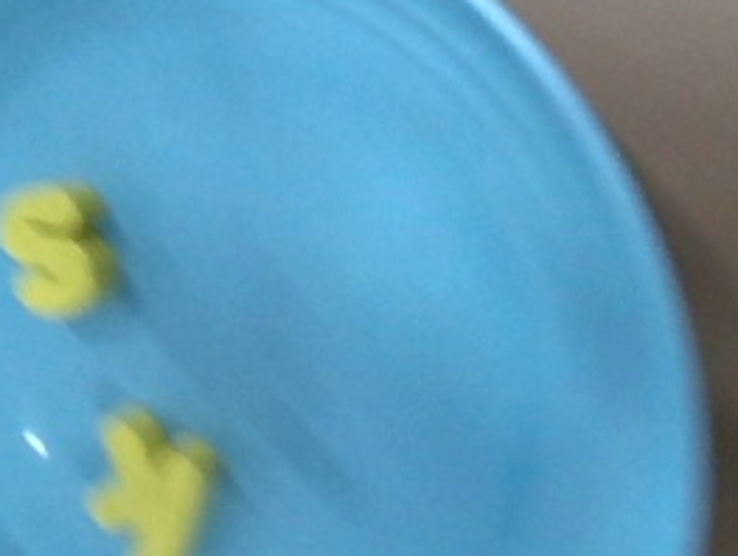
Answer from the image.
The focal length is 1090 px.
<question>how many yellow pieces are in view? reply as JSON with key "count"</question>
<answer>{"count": 2}</answer>
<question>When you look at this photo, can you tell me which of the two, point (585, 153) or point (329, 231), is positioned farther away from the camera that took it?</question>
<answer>point (329, 231)</answer>
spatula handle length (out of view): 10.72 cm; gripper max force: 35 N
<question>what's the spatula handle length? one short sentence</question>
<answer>The spatula handle is 10.72 cm long.</answer>
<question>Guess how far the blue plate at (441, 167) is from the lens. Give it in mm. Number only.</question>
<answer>183</answer>
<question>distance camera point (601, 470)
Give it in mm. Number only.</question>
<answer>183</answer>
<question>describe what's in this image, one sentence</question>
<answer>A blurry close-up of a round blue plate holding two yellow letter-shaped pieces, on a brownish surface.</answer>
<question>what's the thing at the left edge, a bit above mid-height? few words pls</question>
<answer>yellow letter S</answer>
